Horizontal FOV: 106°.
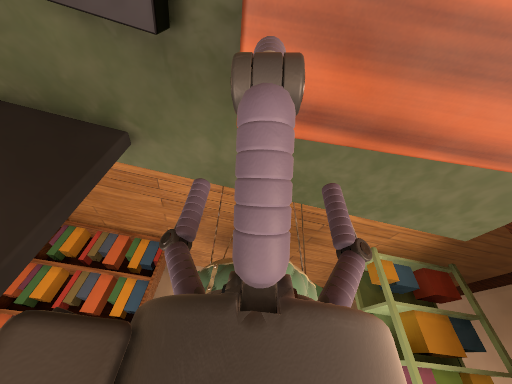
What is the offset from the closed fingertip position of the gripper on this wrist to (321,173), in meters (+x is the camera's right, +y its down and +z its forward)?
(0.126, -0.014, 0.266)

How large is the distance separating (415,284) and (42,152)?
10.244ft

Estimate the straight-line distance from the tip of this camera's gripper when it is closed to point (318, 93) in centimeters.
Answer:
6.2

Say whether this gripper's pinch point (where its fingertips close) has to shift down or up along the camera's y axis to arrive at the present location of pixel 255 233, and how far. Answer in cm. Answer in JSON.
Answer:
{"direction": "down", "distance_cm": 3.3}

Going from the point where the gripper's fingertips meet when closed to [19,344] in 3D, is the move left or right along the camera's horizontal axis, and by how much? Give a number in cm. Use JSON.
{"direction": "left", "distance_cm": 4.9}

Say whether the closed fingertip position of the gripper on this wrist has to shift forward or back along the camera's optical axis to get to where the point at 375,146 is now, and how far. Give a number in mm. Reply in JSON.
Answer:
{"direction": "forward", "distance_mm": 39}

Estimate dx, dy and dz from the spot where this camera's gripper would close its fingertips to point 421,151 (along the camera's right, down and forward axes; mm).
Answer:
(137, -11, 39)

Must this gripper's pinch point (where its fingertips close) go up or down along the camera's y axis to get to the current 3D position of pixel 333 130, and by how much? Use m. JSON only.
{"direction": "up", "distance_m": 0.027}

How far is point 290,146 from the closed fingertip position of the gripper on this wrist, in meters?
0.089

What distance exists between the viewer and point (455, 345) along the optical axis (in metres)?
1.874

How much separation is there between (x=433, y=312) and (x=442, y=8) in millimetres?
2899

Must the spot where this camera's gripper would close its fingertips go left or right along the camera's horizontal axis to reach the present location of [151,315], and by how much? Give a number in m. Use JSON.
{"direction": "left", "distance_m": 0.031}

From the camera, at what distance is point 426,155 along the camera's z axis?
172mm

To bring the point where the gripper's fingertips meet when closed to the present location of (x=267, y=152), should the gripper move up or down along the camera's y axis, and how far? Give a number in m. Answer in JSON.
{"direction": "down", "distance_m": 0.016}

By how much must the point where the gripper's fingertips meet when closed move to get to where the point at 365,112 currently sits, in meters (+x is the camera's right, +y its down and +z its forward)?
(0.077, -0.037, 0.018)

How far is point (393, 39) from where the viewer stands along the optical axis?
0.116 meters

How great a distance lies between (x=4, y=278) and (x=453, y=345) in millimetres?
3058

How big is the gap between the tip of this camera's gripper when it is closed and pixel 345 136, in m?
0.080

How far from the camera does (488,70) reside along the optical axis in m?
0.123

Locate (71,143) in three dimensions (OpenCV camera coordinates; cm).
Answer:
(-29.4, -7.7, 31.0)
